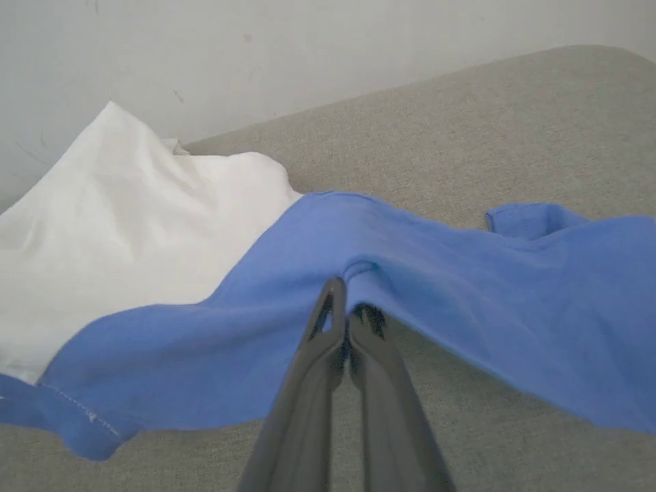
**From the camera, how far is the surface at x=543, y=170? Answer in centimetres. No need to be exact. Use a full sentence.**
The surface at x=543, y=170 sits 25 cm from the camera.

**How far off is the surface at x=611, y=297 from the surface at x=52, y=233? Answer in centimetres. No need to be exact. Use a full sentence.**
The direct distance between the surface at x=52, y=233 and the surface at x=611, y=297 works out to 40 cm.

**What is the depth value of the surface at x=270, y=65? Answer in centimetres. No need to be exact. Use a full sentence.**
The surface at x=270, y=65 appears at a camera distance of 48 cm.

**The surface at x=611, y=297 closer than 37 cm to the lens?**
Yes.

**Depth reading at the surface at x=117, y=195? Answer in centimetres. No need to be exact. Use a full sentence.**
Relative to the camera, the surface at x=117, y=195 sits at a depth of 29 cm.

**Please give distance of the surface at x=117, y=195 from the surface at x=270, y=65. Answer in centimetres. No need to be exact. Use a full sentence.**
The surface at x=270, y=65 lies at a distance from the surface at x=117, y=195 of about 30 cm.

